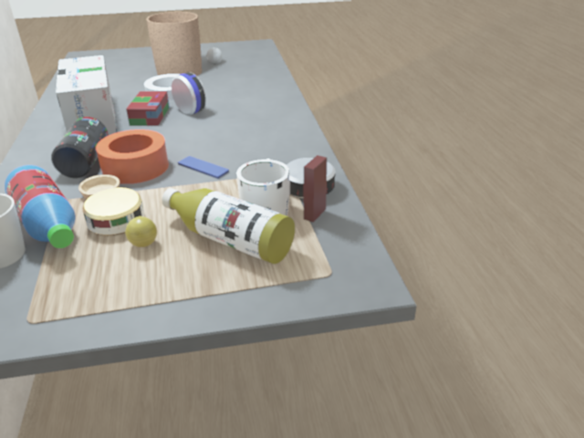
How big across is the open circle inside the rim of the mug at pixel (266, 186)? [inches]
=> Approx. 3 in.
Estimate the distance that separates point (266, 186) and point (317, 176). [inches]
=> Approx. 3 in.
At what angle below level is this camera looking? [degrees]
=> Approx. 34 deg.
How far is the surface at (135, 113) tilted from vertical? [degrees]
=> Approx. 2 deg.
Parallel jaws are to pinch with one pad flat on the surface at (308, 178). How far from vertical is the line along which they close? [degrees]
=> Approx. 90 deg.
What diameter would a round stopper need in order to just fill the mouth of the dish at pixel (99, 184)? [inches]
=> Approx. 2 in.
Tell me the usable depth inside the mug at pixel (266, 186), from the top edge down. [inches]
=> Approx. 3 in.
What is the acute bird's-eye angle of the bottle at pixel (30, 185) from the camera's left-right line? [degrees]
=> Approx. 54 deg.
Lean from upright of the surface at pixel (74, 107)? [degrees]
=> Approx. 0 deg.
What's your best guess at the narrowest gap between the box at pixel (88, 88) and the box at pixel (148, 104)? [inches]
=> Approx. 1 in.
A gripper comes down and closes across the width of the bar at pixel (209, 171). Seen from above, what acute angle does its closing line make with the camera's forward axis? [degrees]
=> Approx. 35 deg.
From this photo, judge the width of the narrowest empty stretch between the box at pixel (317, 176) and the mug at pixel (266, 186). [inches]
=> Approx. 1 in.
